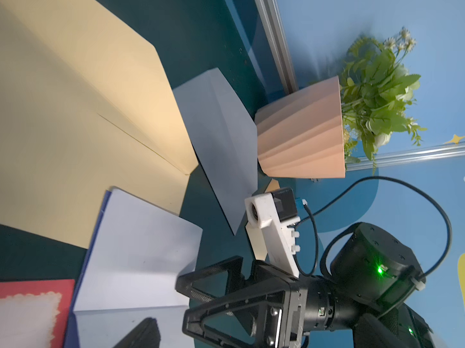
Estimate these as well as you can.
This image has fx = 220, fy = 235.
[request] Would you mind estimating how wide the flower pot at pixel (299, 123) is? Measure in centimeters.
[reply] 16 cm
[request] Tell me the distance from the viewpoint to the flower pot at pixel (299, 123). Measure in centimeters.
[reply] 40 cm
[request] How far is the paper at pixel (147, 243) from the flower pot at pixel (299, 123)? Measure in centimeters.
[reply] 31 cm
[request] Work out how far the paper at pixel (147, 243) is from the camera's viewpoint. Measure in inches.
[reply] 8 in
